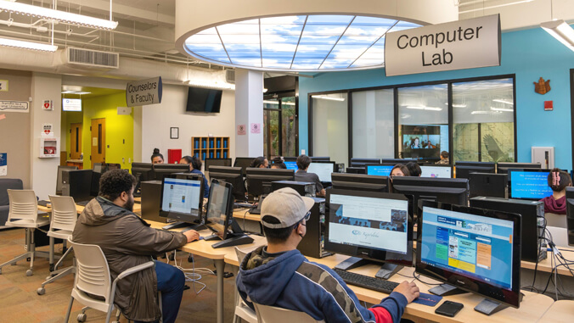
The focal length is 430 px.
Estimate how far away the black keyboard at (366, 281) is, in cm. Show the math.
Edges: (333, 269), (397, 285)
Physical size ≈ 38.0 cm
Apparent size = √((397 - 333)² + (285 - 269)²) = 66 px
Depth = focal length · physical size / apparent size = 430 · 38.0 / 66 = 247.6 cm
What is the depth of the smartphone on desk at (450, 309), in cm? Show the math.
Edges: (434, 312), (463, 305)
Physical size ≈ 14.3 cm
Apparent size = √((463 - 434)² + (312 - 305)²) = 30 px
Depth = focal length · physical size / apparent size = 430 · 14.3 / 30 = 205.0 cm
